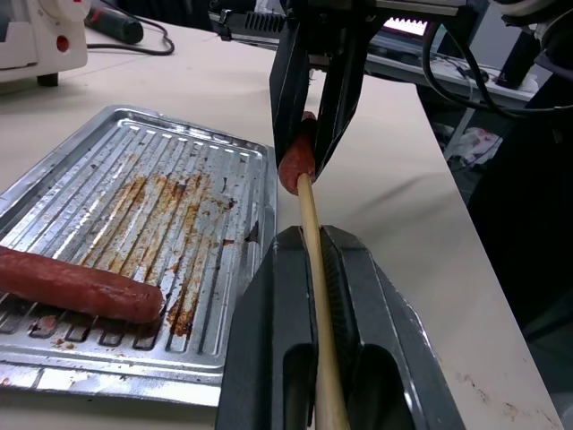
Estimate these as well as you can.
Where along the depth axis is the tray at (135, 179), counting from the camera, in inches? 8.9
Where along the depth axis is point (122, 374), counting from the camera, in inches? 4.9
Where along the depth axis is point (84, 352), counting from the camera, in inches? 5.1
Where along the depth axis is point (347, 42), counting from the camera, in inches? 6.0
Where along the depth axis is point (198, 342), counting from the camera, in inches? 5.7
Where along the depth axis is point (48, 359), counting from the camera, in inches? 4.9
